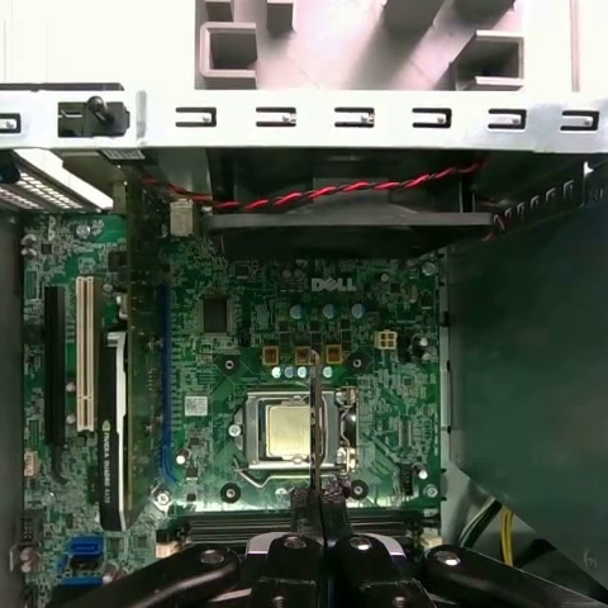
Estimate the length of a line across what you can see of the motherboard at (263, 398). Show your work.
Physical size ≈ 24.2 cm
Edge pixels: (24, 398), (438, 398)
Size in pixels = 438 − 24 = 414 px
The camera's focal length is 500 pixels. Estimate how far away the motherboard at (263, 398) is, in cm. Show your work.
Depth = focal length × physical size ÷ size in pixels = 500 × 24.2 ÷ 414 = 29.2 cm
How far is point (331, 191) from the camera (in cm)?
14.6
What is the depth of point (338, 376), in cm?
29.6
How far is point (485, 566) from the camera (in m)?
0.104
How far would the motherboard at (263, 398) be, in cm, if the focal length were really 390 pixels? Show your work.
Depth = focal length × physical size ÷ size in pixels = 390 × 24.2 ÷ 414 = 22.8 cm
